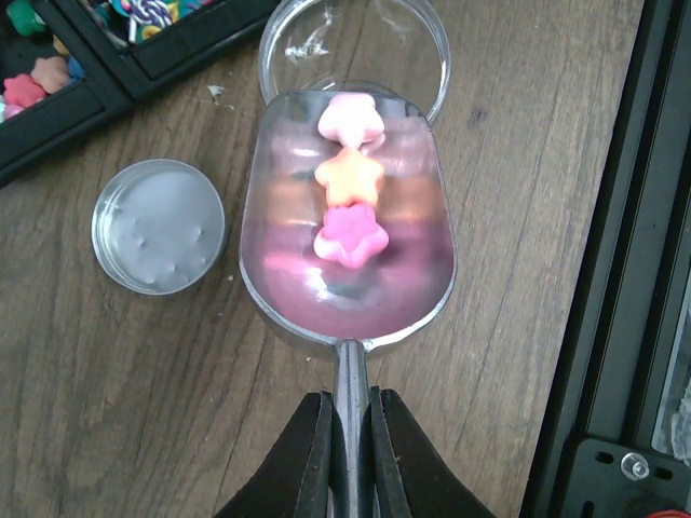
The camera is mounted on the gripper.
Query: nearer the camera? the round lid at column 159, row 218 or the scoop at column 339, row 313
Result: The scoop
